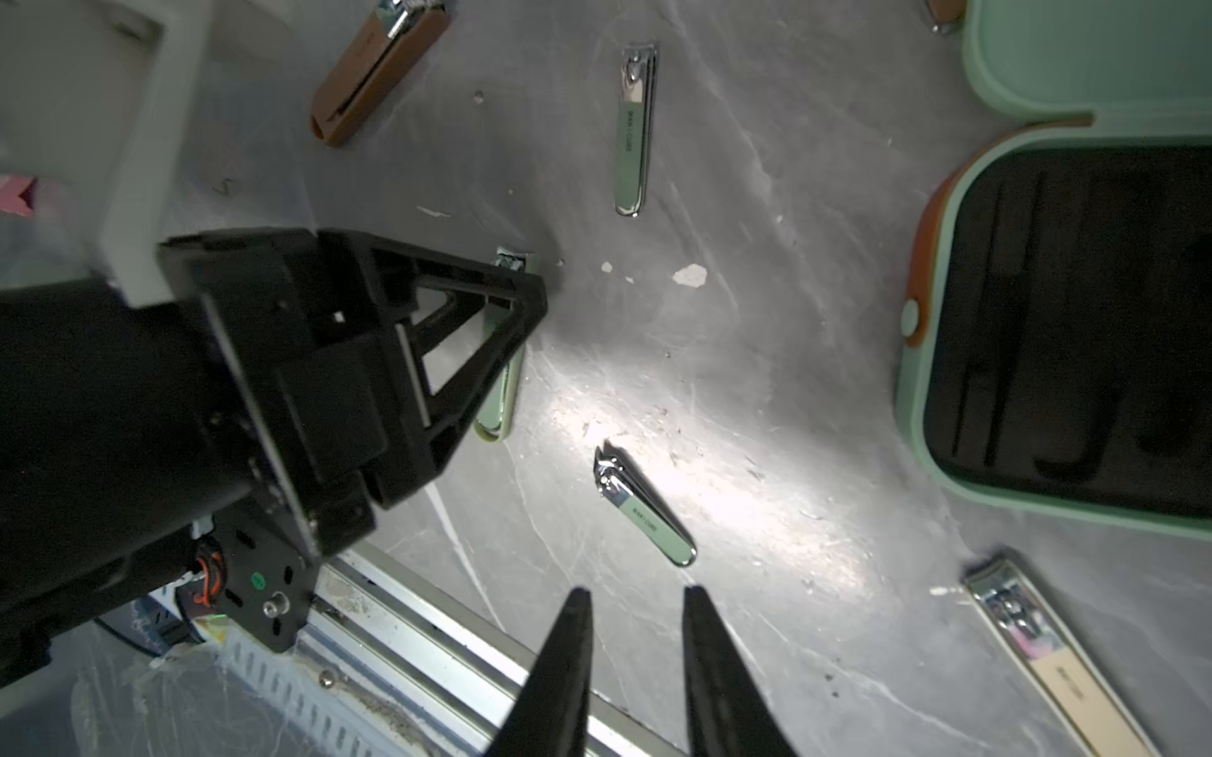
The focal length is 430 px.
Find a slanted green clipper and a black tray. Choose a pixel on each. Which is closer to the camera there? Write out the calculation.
Slanted green clipper: at (645, 508), depth ~ 18.7 cm
Black tray: at (1075, 314), depth ~ 13.1 cm
Compare the depths: 13.1 < 18.7
Closer to the camera: black tray
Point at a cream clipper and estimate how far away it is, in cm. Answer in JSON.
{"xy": [1063, 662], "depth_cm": 15.1}
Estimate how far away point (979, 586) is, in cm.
15.5
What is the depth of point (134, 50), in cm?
8.5
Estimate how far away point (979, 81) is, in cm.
13.4
